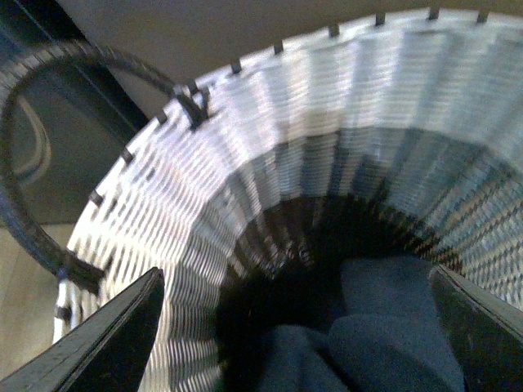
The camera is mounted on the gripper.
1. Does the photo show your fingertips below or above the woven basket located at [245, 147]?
Below
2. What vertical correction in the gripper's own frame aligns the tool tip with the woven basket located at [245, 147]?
Down: 0.048m
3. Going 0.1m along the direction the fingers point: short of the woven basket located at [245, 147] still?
Yep
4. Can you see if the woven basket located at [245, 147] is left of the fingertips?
Yep
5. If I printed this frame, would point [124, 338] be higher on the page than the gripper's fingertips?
Nope
